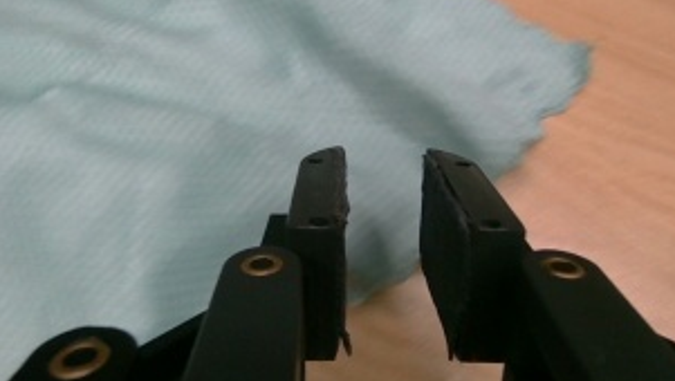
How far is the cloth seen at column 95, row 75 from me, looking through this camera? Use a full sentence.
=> The camera depth at the cloth seen at column 95, row 75 is 154mm.
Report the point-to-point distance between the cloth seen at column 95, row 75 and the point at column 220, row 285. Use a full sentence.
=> The vector from the cloth seen at column 95, row 75 to the point at column 220, row 285 has a length of 116mm.
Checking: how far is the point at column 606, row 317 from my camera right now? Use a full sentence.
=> The estimated depth of the point at column 606, row 317 from the camera is 62mm.
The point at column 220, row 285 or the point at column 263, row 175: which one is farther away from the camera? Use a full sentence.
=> Depth comparison of the point at column 220, row 285 and the point at column 263, row 175: the farther is the point at column 263, row 175.
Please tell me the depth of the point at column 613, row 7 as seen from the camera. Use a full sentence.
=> The point at column 613, row 7 is at a depth of 167mm.
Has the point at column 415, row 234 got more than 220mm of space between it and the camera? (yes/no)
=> no
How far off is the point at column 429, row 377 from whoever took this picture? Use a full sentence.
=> The camera is separated from the point at column 429, row 377 by 122mm.
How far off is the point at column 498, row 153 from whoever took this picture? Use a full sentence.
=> The distance between the camera and the point at column 498, row 153 comes out to 145mm.
